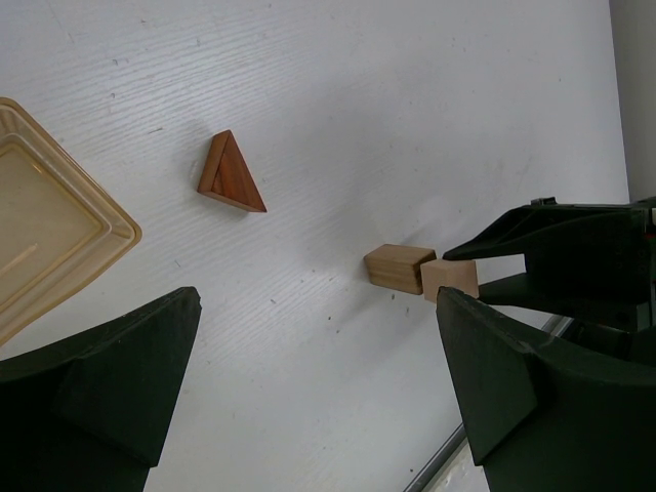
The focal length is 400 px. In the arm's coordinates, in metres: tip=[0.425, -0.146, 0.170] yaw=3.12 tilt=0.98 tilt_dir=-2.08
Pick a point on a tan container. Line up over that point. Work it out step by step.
Tan container: pixel (41, 236)
Going straight down, the gripper lands at: (194, 263)
Gap right in the image ≈ -0.086 m
Gap up in the image ≈ 0.021 m
Image right, in the arm's axes = (cos(yaw), sin(yaw)) = (cos(3.12), sin(3.12)) = (-1.000, 0.022)
Image up, in the arm's axes = (-sin(yaw), cos(yaw)) = (-0.022, -1.000)
Move = gap right · image right + gap up · image up = -0.086 · (-1.000, 0.022) + 0.021 · (-0.022, -1.000) = (0.086, -0.023) m
Target = tip + move = (0.425, -0.146) + (0.086, -0.023) = (0.511, -0.169) m
Length of the move = √(0.086² + (-0.023)²) = 0.089 m
Already lined up (within 0.02 m)? 0.089 ≥ 0.02, so no
